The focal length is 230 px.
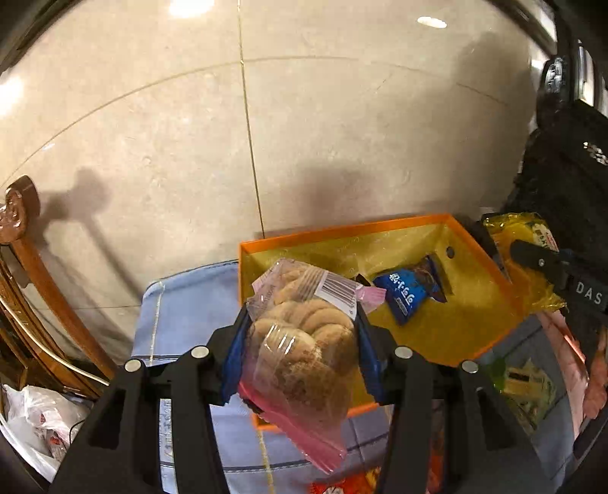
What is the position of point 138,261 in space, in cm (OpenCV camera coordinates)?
(-27.6, 1.6, 32.9)

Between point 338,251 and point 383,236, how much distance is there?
7.0cm

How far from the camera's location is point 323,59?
199 mm

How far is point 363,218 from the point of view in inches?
14.49

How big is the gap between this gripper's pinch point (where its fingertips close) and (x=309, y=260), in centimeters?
19.1

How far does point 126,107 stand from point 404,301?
46.4cm

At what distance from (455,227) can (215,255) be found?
393mm

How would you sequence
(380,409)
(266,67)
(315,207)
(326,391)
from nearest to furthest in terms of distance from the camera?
(326,391) < (266,67) < (380,409) < (315,207)

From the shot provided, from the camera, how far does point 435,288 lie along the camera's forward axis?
328mm

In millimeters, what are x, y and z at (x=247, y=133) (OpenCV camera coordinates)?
(-63, -138, 246)

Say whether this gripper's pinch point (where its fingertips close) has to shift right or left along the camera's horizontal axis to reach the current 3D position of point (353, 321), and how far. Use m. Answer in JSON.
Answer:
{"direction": "right", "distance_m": 0.021}

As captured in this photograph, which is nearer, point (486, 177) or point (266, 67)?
point (266, 67)

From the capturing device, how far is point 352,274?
35.8 cm

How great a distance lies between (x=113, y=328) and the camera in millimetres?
435

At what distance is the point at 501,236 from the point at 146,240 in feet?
2.033

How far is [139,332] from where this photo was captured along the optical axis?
303mm

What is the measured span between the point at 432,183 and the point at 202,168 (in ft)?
1.176

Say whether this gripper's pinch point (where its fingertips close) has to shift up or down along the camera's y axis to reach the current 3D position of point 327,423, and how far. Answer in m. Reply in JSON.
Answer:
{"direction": "down", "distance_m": 0.029}

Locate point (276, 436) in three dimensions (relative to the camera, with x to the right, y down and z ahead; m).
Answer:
(-0.030, 0.217, 0.210)

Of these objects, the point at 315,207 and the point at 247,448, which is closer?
the point at 247,448

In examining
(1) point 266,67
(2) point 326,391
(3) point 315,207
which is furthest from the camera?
(3) point 315,207

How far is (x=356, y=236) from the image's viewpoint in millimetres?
314

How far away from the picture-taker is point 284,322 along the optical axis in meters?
0.088

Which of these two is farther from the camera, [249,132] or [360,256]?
[360,256]

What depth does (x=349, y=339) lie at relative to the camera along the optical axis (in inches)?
3.39

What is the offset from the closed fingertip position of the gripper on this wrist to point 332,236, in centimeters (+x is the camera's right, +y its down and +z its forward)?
(4.1, -5.5, 17.5)

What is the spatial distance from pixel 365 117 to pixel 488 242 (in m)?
0.318
